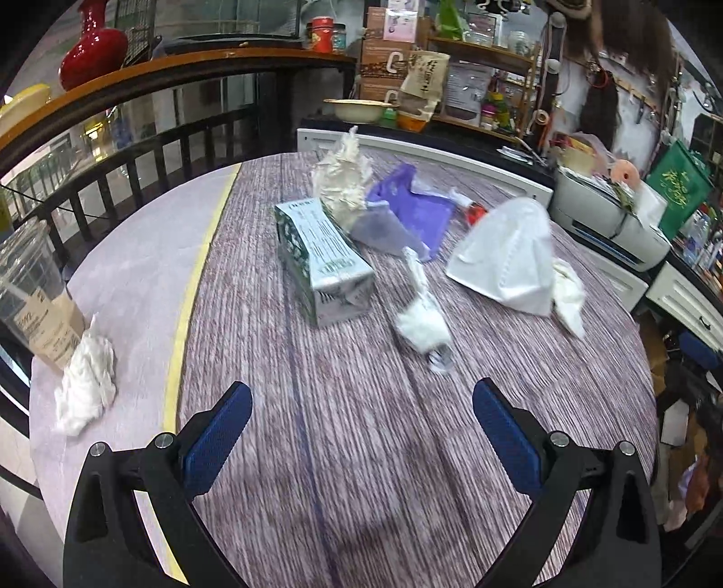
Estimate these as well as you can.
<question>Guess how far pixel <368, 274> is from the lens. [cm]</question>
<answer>18.5 cm or so.</answer>
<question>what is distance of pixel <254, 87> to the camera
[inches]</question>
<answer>Maybe 39.6 in.</answer>
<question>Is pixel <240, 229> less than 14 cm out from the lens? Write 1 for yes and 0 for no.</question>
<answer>0</answer>
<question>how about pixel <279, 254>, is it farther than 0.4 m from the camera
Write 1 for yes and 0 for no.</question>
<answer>0</answer>
